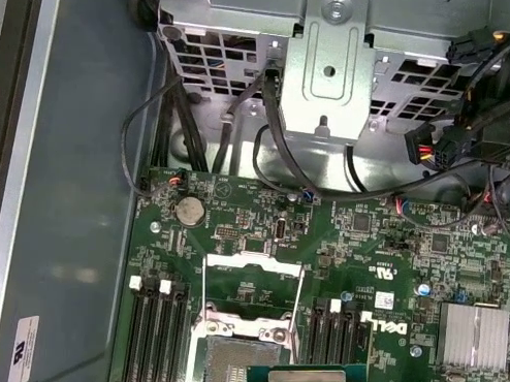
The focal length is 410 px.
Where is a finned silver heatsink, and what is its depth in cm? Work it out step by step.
Pixel: (476, 336)
Opposite edges: (439, 334), (507, 340)
Size in the image = sqrt((507 - 439)**2 + (340 - 334)**2) = 68 px
Real size ~ 4.6 cm
Distance from the camera = focal length * real size / size in the image = 410 * 4.6 / 68 = 27.7 cm
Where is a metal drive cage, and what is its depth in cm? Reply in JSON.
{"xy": [337, 63], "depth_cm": 21.9}
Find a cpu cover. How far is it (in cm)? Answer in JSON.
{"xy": [253, 261], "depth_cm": 29.1}
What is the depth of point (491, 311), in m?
0.284
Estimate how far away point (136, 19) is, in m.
0.247
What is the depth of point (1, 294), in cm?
14.2
